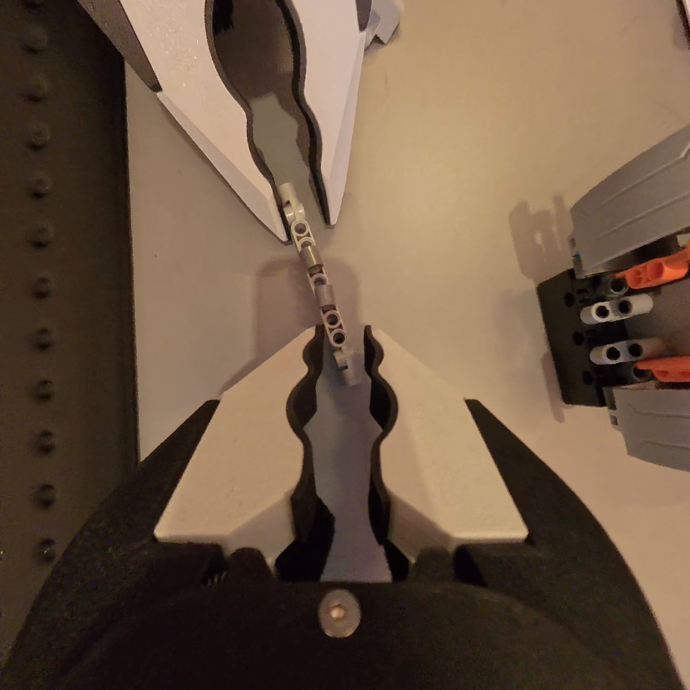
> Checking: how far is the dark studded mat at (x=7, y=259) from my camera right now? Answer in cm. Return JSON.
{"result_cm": 15.6}
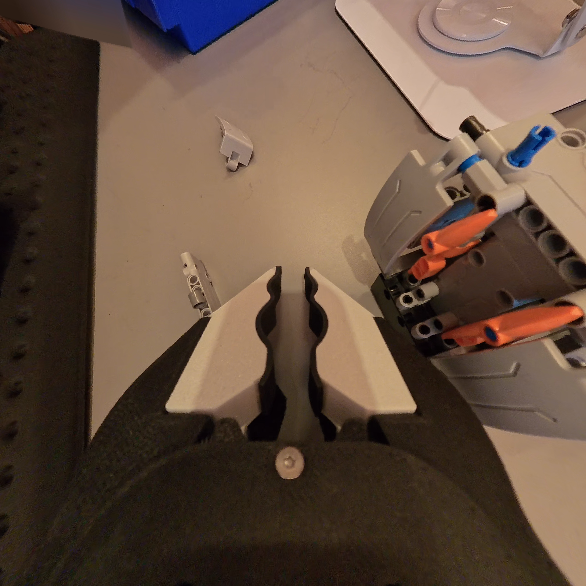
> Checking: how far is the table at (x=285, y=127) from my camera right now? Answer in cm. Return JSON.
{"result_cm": 20.8}
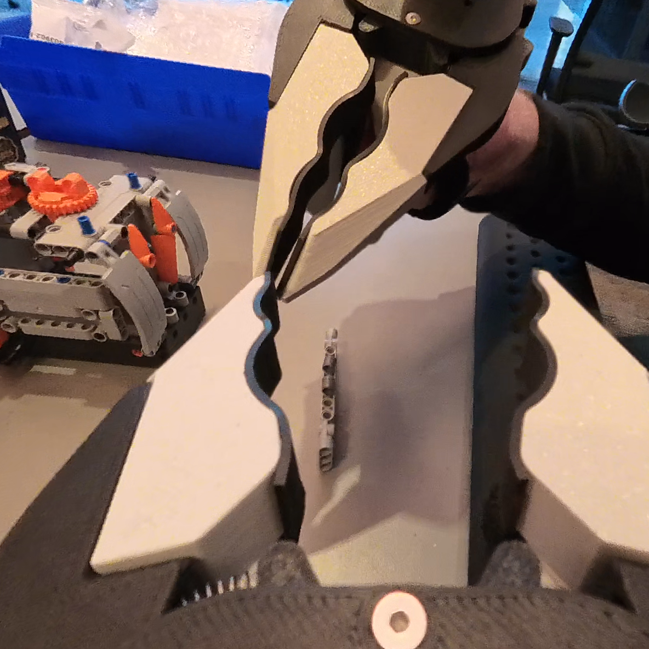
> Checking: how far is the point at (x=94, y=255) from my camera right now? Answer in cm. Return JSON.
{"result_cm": 23.1}
